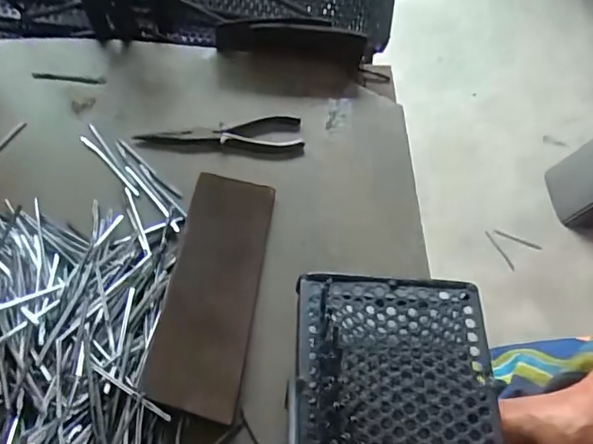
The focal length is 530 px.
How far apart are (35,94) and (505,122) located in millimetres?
1164

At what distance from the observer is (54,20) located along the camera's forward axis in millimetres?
743

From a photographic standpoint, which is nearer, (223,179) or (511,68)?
(223,179)

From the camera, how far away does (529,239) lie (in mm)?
1215

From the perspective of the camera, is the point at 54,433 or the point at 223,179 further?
the point at 223,179

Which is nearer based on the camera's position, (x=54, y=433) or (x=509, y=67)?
(x=54, y=433)

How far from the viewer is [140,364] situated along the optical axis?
0.44 meters

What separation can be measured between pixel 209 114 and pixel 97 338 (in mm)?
285

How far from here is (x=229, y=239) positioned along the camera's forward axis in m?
0.52

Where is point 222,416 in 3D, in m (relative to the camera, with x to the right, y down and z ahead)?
(-0.062, 0.162, 0.426)

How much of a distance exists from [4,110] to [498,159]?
1.15 m

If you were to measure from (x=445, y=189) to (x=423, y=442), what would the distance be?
103.8cm

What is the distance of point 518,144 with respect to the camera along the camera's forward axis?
1.41m

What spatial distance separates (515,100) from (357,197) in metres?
1.03

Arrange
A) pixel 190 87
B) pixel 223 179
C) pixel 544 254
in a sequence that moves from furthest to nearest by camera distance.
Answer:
pixel 544 254
pixel 190 87
pixel 223 179

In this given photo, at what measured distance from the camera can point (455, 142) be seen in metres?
1.36

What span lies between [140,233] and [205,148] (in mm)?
130

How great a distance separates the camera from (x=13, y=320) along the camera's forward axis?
1.469 ft

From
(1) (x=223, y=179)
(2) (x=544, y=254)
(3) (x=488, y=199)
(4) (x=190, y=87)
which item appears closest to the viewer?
(1) (x=223, y=179)

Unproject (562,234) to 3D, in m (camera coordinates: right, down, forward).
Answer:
(0.597, 0.031, 1.226)

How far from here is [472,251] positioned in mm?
1168

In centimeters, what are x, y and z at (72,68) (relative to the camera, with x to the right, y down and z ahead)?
(-28.0, -19.1, 65.4)

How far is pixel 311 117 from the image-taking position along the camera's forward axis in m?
0.64
